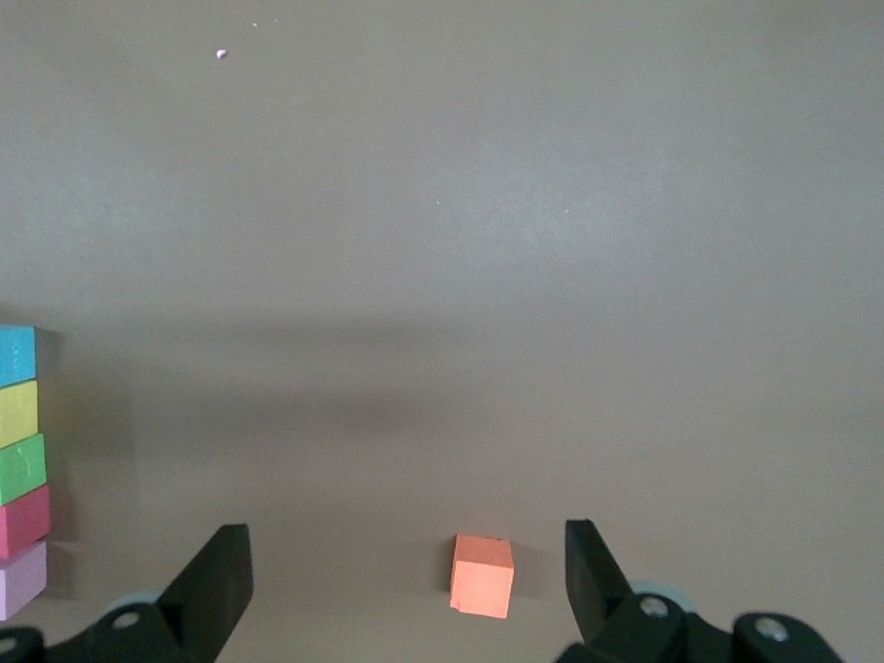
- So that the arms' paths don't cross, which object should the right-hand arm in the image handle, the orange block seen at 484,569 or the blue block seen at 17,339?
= the orange block
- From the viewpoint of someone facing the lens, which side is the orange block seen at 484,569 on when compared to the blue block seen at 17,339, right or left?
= left
